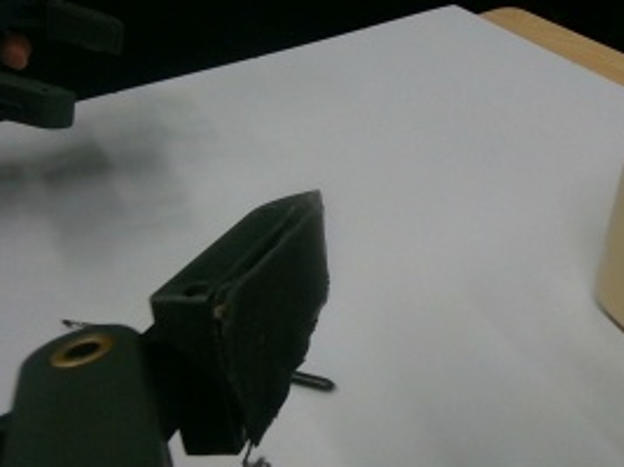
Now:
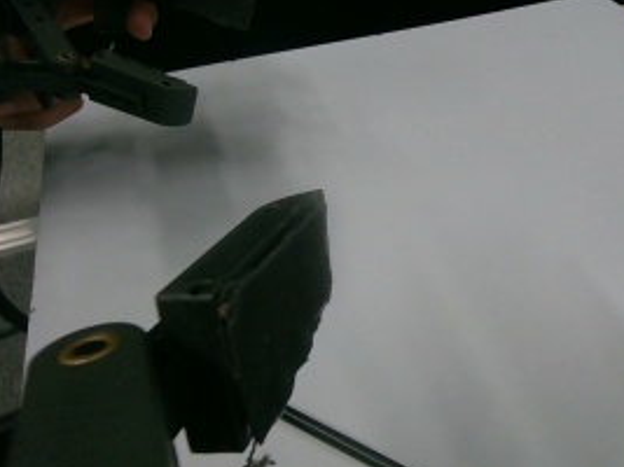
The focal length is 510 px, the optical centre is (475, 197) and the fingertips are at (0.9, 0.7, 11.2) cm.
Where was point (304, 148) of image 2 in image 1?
[193, 157]
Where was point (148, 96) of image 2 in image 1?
[29, 103]
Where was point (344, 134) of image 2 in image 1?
[228, 141]
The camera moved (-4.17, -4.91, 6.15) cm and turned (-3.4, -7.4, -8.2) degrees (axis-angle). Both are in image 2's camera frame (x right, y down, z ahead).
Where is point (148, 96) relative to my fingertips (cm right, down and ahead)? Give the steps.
Same point in image 1: (29, 103)
Lens distortion: small
Corrected for the turn = (29, 103) rotated by (3.4, 7.4, 8.2) degrees = (146, 28)
Disparity in y = 28 - 96 = -68 px
Pixels from centre = 28 - 197 = -169 px
Depth = (focal length * move down - pixels from centre * move ahead) / disparity = (510 * (-4.91) - (-169) * 6.15) / (-68) = (-2504.1 - (-1039.35)) / (-68) = -1464.75 / (-68) = 21.5 cm
Right of the camera: about -14.0 cm
Down from the camera: about -4.3 cm
Offset = (right, down, depth) - fingertips = (-14.0, -4.3, 21.5) - (0.9, 0.7, 11.2) = (-14.9, -5.0, 10.3) cm
If I closed now, would that point be between the fingertips? no
